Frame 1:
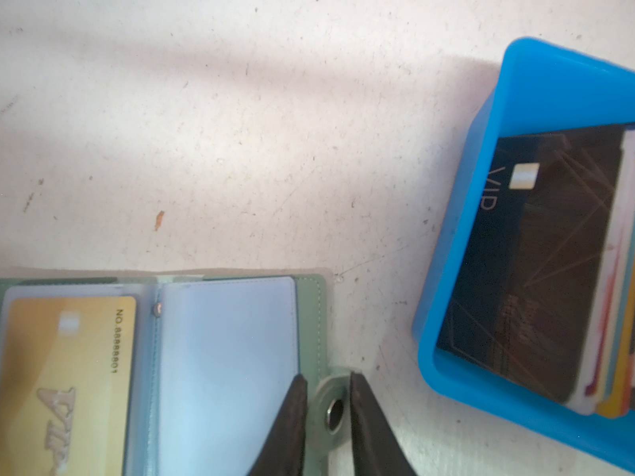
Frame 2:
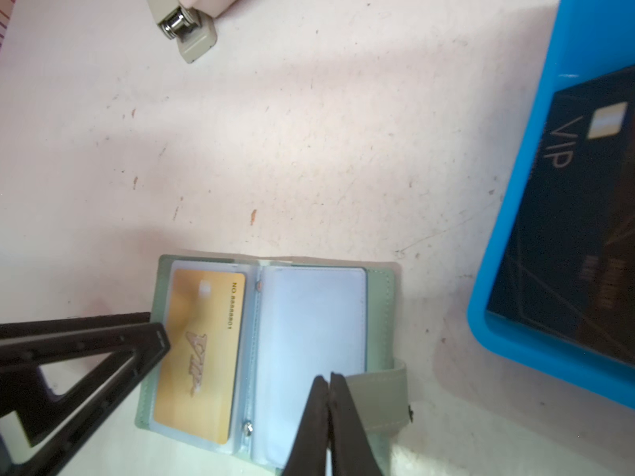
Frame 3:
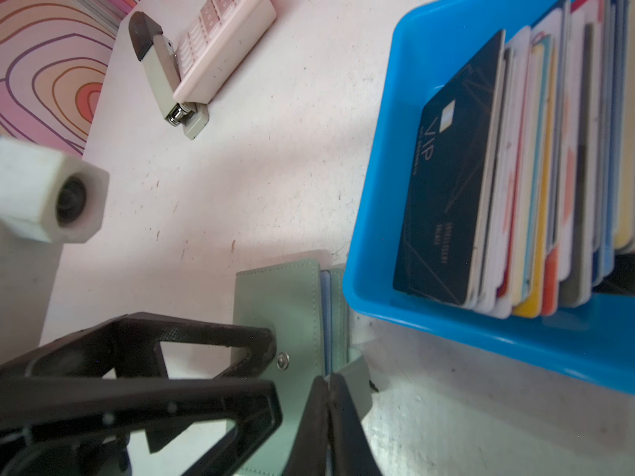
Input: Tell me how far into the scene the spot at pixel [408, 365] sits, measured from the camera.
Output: 0.13 meters.
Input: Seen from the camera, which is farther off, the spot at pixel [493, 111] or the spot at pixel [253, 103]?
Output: The spot at pixel [253, 103].
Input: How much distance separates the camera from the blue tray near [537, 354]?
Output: 0.07 meters.
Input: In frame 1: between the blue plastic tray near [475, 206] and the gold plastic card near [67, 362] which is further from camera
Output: The gold plastic card.
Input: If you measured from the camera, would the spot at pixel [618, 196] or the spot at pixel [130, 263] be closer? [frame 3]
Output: The spot at pixel [618, 196].
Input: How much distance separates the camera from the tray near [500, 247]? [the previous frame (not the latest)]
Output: 0.09 meters.
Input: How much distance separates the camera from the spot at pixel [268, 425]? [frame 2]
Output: 0.14 meters.
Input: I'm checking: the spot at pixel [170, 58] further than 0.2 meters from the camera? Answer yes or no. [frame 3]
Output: Yes.
